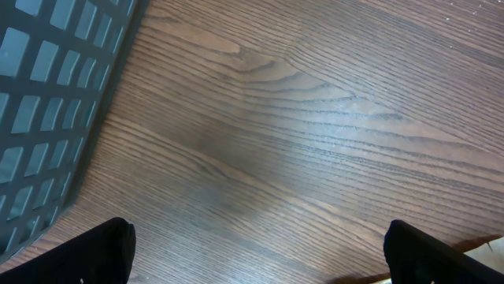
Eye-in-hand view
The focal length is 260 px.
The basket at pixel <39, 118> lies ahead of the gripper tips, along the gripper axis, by 9.3 centimeters.
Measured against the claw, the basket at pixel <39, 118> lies left.
